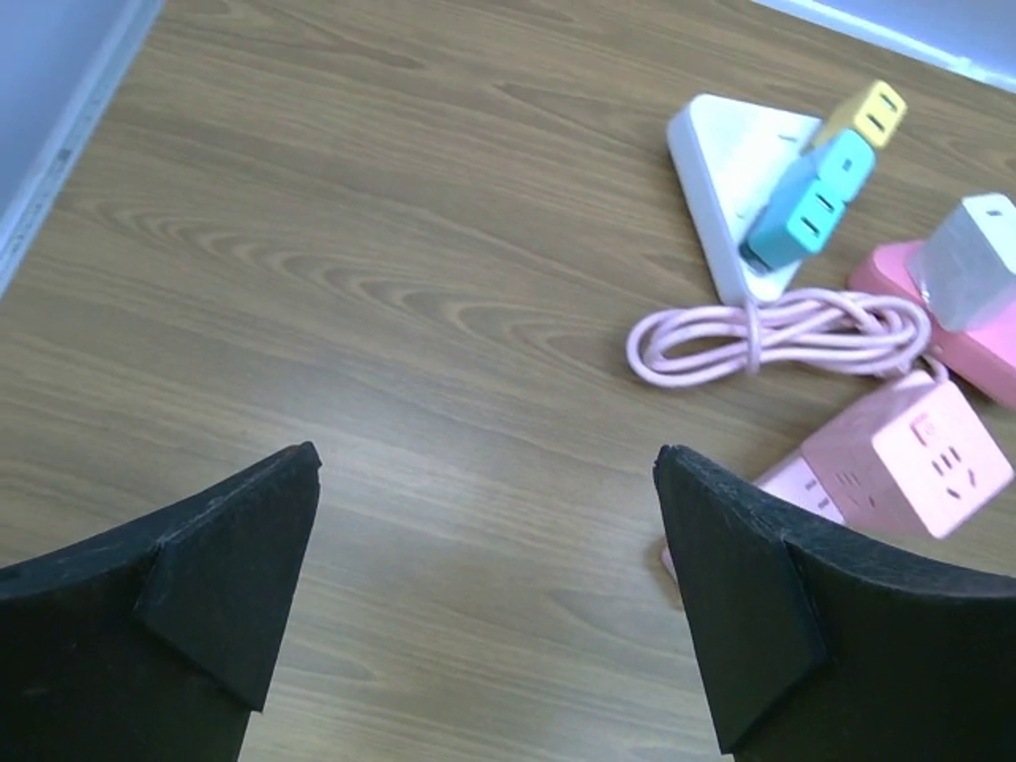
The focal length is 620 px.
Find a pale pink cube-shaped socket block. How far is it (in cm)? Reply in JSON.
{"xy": [908, 461], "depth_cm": 29.8}
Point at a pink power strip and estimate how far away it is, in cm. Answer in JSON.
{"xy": [978, 356], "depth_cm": 37.4}
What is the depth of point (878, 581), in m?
0.07
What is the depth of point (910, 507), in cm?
29.6
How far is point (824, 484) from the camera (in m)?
0.35
